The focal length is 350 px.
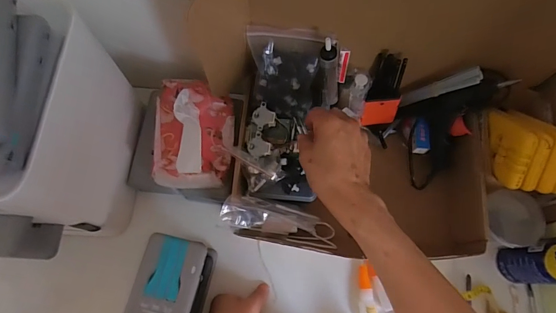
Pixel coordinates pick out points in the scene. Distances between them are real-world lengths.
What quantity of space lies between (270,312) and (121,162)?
0.271 meters

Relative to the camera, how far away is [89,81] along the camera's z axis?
37.5cm

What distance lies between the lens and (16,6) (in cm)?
30.4

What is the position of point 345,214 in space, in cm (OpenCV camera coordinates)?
(6.2, 5.3, 32.5)

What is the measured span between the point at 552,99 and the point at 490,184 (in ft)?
0.467

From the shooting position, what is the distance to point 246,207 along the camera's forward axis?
1.391ft

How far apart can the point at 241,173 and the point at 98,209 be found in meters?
0.172

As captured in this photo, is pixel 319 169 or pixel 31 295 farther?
pixel 31 295

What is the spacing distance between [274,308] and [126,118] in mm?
315

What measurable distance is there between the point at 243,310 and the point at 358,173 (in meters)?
0.211

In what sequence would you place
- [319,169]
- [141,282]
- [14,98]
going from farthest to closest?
[141,282]
[319,169]
[14,98]

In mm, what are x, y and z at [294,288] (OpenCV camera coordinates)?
(21, 175, 470)

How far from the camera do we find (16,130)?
0.901ft

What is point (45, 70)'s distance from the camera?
0.319 meters

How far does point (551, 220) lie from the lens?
444 millimetres

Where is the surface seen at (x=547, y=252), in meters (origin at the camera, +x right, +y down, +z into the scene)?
(0.297, 0.106, 0.392)

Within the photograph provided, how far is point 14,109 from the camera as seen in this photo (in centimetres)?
27.5

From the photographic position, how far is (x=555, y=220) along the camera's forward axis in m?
0.439

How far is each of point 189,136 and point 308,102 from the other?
0.531ft

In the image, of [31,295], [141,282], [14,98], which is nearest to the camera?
[14,98]

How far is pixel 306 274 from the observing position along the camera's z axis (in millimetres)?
477

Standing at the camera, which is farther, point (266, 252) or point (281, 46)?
point (266, 252)

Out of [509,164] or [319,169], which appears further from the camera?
[509,164]
